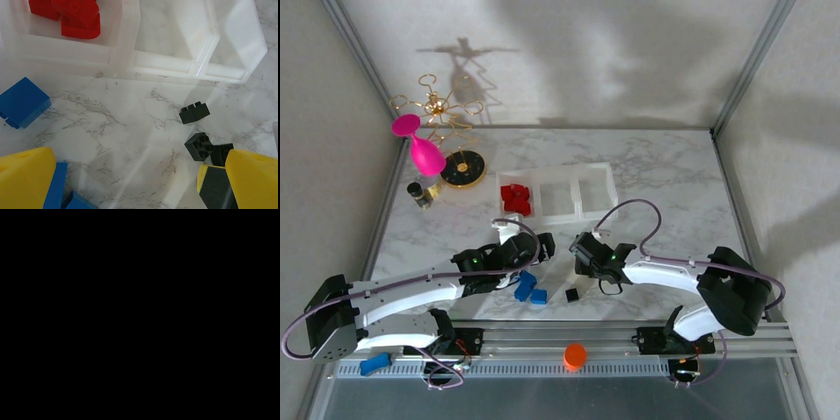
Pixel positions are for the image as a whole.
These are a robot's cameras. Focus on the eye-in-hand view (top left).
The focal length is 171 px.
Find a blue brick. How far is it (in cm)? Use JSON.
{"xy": [23, 102], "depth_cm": 16.5}
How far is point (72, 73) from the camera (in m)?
0.222
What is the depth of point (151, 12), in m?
0.301
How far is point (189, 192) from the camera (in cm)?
24.6
